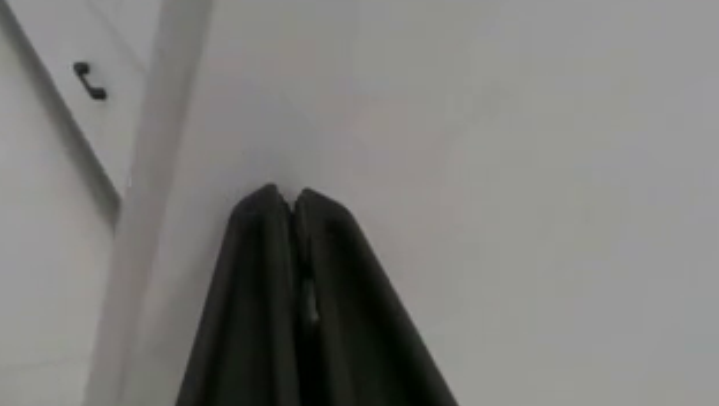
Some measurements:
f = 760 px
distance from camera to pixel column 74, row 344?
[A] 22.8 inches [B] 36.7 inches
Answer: B
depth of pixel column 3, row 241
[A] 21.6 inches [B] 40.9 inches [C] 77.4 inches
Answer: B
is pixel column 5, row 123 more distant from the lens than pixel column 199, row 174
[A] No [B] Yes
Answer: B
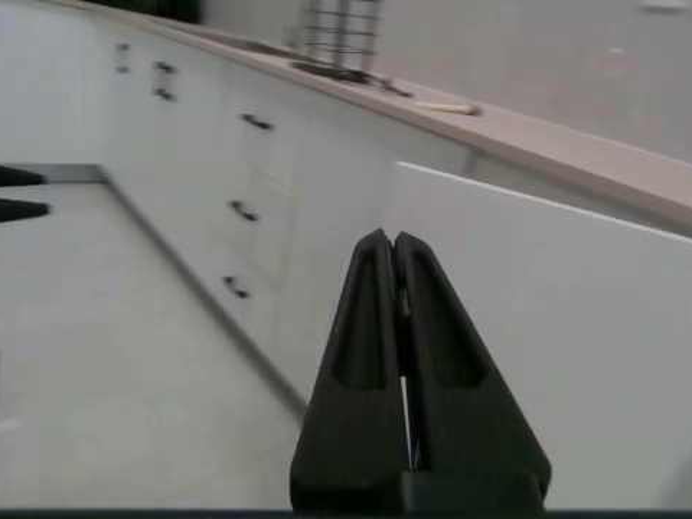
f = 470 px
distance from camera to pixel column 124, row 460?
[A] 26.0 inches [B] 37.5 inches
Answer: B
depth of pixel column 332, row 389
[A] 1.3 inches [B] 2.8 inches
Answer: B
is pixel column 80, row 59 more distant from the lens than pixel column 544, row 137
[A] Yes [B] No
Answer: A
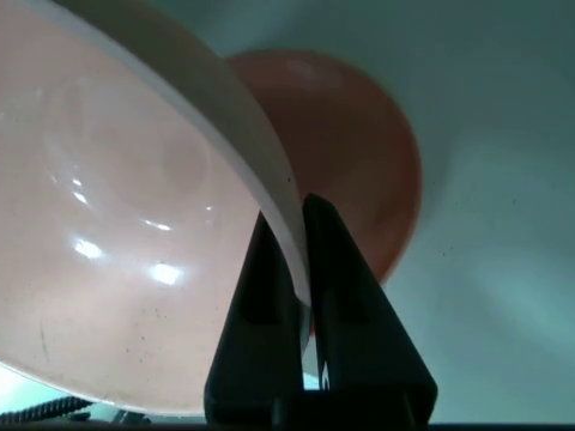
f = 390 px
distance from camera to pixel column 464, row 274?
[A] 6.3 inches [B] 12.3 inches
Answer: A
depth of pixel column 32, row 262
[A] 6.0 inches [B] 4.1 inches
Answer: A
